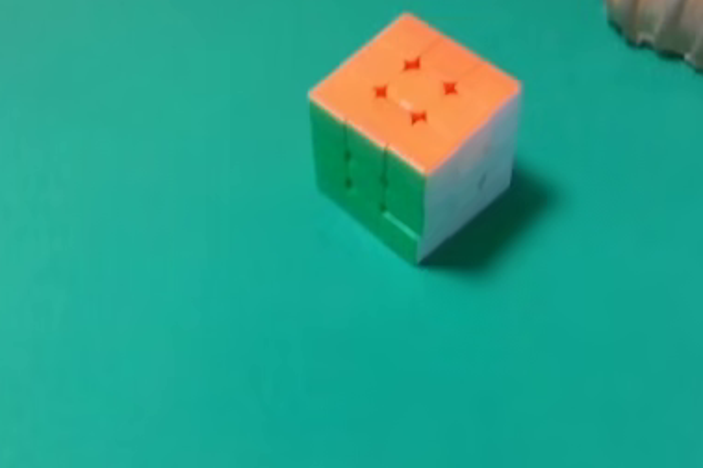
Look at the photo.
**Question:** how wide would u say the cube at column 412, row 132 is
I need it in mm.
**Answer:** 80

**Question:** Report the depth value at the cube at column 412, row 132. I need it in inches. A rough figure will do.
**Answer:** 16

